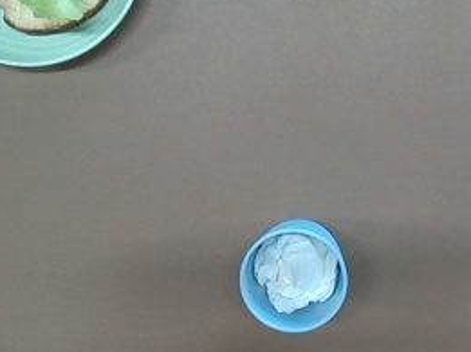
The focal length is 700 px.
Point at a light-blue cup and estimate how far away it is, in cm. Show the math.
Position in the image: (309, 318)
Endpoints: (256, 317), (335, 238)
Size in the image = √((335 − 256)² + (317 − 238)²) = 112 px
True size ≈ 8.6 cm
Depth = focal length × true size ÷ size in the image = 700 × 8.6 ÷ 112 = 53.8 cm
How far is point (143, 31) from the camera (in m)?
0.581
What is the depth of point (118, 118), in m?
0.594
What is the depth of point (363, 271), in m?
0.617
